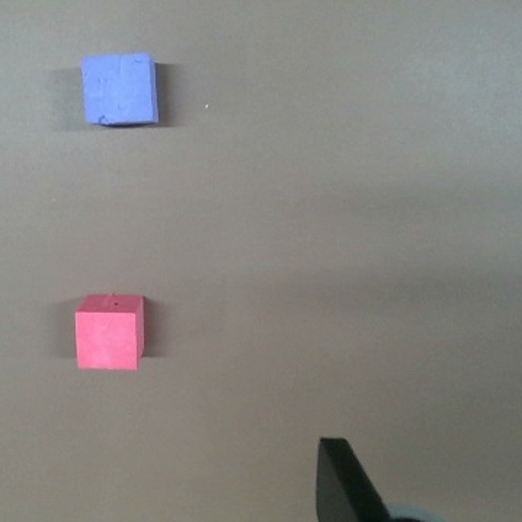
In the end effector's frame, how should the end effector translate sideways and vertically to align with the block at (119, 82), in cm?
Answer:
5.1 centimetres left, then 18.7 centimetres up
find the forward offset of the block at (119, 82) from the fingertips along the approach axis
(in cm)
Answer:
roughly 35.5 centimetres
